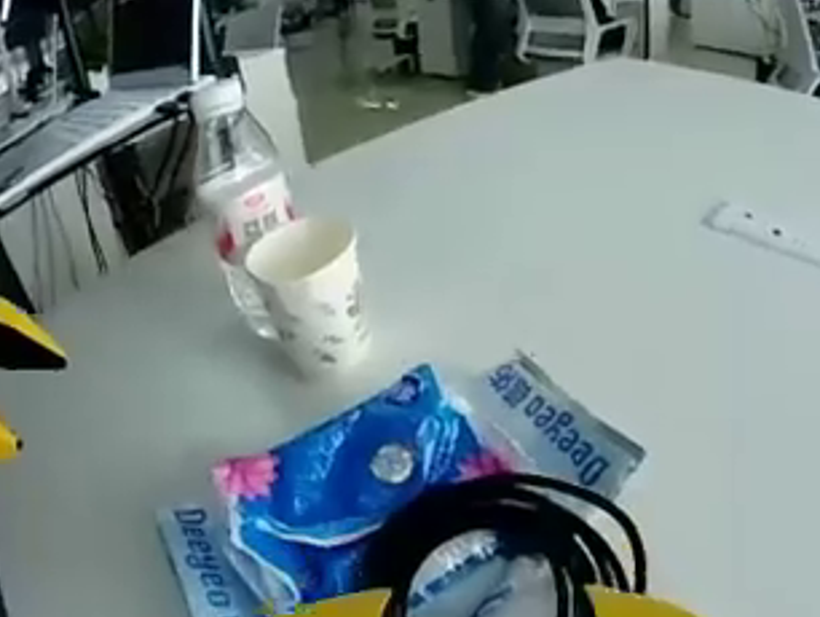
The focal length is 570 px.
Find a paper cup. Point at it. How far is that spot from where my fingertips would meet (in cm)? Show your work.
Where the fingertips would meet: pixel (518, 570), depth: about 12.8 cm
Paper cup: pixel (328, 277), depth: about 29.1 cm
Ahead = object depth - fingertip depth = 29.1 - 12.8 = 16.3 cm
Right of the fingertips: about -8.7 cm
Down from the fingertips: about -8.8 cm
Distance = sqrt(ahead^2 + right^2 + down^2) = sqrt(16.3^2 + (-8.7)^2 + (-8.8)^2) = 20.5 cm
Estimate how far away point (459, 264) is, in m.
0.43
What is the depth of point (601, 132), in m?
0.65
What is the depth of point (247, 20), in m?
2.49
